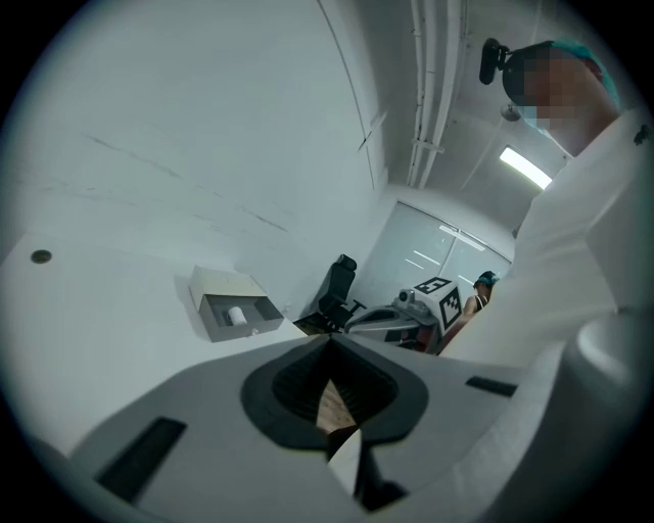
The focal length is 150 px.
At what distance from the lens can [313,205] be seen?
101.4 cm

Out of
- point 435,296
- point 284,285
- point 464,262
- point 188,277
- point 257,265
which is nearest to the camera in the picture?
point 435,296

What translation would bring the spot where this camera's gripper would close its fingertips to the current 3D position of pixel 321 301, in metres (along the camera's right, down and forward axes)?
(-0.087, 0.447, 1.729)

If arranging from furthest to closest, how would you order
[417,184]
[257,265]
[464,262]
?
[417,184]
[464,262]
[257,265]

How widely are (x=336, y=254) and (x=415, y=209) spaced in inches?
52.66

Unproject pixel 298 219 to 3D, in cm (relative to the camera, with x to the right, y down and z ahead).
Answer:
(-18.7, -27.2, 96.4)

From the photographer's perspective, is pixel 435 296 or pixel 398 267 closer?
pixel 435 296

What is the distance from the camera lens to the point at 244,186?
1.846 feet

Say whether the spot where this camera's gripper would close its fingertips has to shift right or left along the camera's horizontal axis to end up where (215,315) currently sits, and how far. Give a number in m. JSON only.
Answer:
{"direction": "left", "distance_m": 0.318}

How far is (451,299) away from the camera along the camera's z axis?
7.55 inches

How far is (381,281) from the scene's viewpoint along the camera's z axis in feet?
6.802

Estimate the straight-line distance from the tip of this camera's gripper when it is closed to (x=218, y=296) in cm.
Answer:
40.8

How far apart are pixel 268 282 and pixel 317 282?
79.1cm

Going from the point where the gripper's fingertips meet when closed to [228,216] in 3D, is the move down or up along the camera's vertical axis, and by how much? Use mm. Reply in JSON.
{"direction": "up", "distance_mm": 244}

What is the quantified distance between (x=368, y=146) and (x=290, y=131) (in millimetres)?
913

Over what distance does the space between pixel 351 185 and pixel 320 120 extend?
676 mm

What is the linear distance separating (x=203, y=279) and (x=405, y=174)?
266.6 cm

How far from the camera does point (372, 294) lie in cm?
210.3

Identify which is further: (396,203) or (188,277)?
(396,203)

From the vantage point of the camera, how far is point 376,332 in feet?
0.624

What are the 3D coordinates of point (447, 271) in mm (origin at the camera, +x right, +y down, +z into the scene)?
(1607, 137, 1767)

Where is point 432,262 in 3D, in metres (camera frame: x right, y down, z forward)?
(1.421, 0.013, 1.847)

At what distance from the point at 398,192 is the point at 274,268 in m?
2.070

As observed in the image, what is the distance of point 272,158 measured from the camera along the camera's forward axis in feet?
1.951

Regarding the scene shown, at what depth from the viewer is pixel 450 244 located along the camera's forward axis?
1.773 metres

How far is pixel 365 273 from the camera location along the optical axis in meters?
2.161

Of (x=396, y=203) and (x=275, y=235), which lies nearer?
(x=275, y=235)
